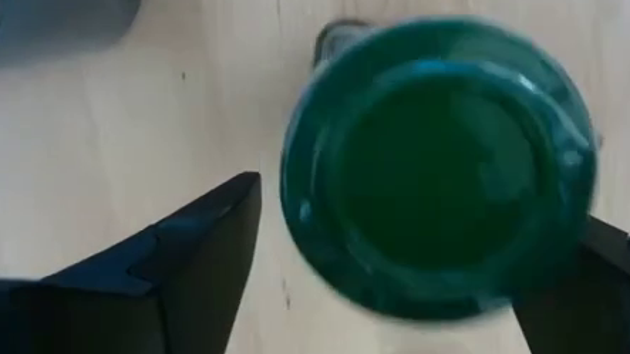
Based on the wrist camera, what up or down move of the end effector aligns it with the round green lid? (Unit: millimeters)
Up 27 mm
